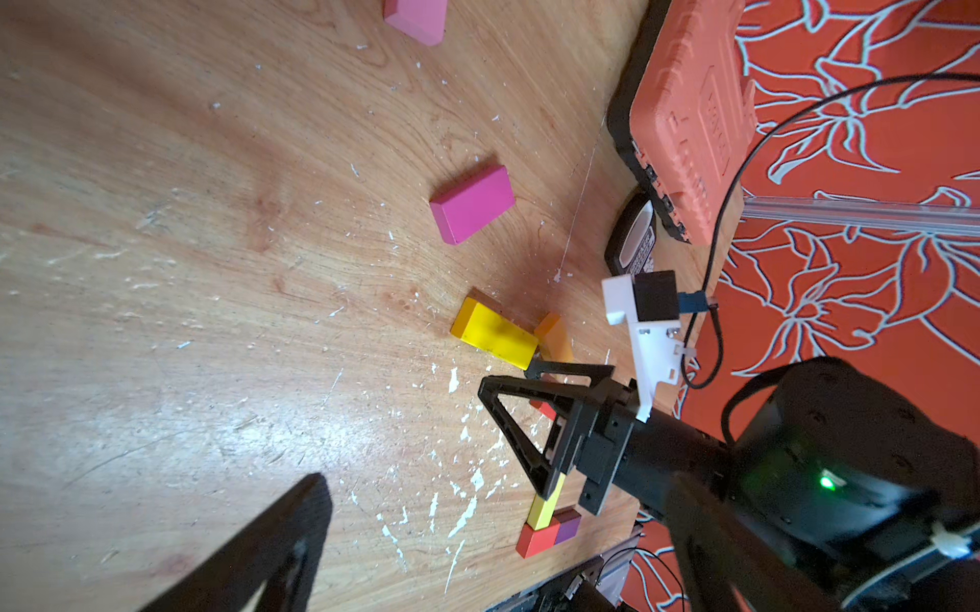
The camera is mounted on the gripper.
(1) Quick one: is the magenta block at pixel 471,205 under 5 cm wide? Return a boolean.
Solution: True
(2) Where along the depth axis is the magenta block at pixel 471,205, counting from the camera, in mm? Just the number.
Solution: 229
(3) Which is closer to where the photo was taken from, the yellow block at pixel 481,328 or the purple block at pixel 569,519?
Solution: yellow block
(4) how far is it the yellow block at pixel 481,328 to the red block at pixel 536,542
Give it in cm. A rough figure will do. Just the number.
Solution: 29
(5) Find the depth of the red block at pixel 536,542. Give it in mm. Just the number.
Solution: 398
